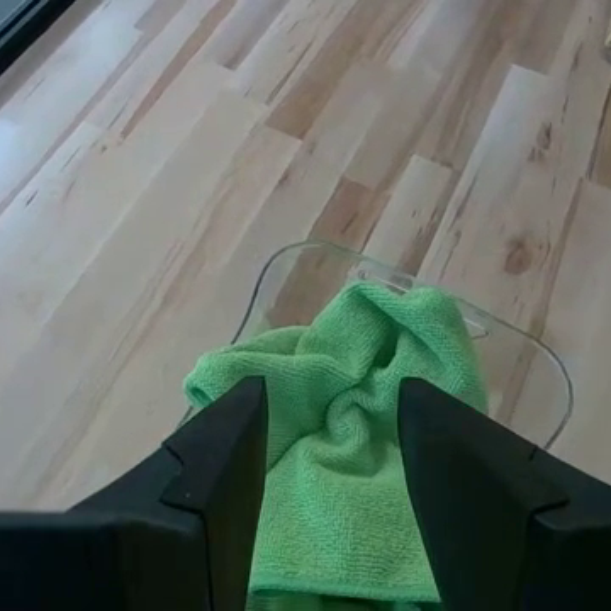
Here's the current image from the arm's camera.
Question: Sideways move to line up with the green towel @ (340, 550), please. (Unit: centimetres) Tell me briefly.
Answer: Best guess: 1.1 centimetres right.

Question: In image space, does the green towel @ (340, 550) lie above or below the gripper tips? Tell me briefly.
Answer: The green towel @ (340, 550) appears below the gripper tips in the image.

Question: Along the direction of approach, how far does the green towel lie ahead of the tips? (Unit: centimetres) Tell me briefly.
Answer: 8.5 centimetres from the fingertips.

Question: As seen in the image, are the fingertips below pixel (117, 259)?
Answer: Yes.

